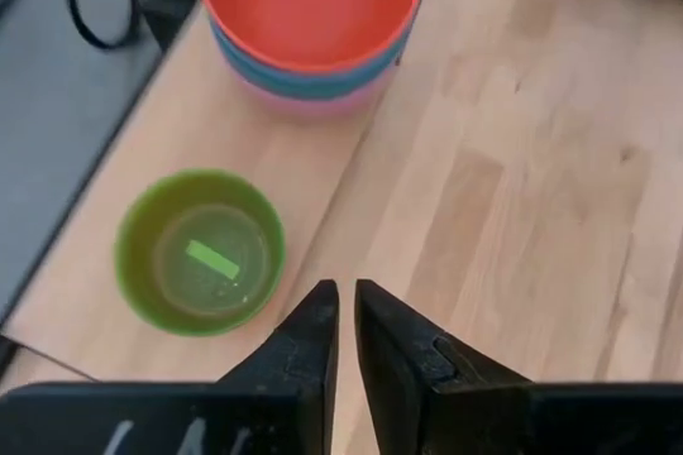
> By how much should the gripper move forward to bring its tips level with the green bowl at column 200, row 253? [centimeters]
~20.6cm
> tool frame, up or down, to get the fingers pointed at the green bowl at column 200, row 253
down
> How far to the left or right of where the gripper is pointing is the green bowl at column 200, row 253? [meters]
0.103m left
